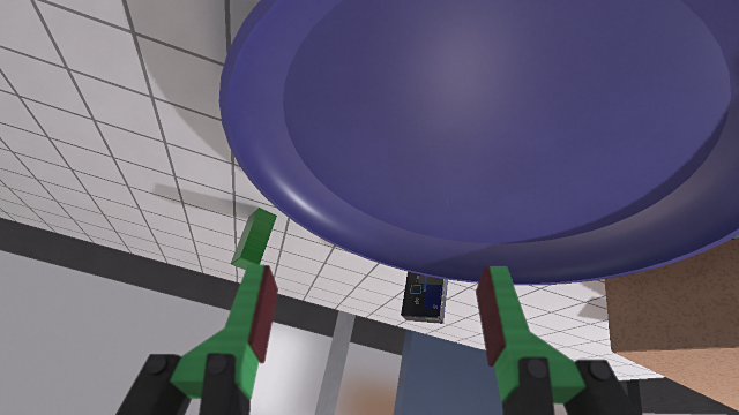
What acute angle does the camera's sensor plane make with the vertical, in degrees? 29 deg
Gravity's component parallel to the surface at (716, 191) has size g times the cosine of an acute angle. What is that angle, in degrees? 53 deg
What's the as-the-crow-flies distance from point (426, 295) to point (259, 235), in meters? 0.16 m
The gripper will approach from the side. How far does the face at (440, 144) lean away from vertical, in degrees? 90 deg
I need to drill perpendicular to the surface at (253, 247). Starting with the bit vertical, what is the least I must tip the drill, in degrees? 90 deg
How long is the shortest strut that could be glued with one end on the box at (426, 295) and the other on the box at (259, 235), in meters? 0.13 m
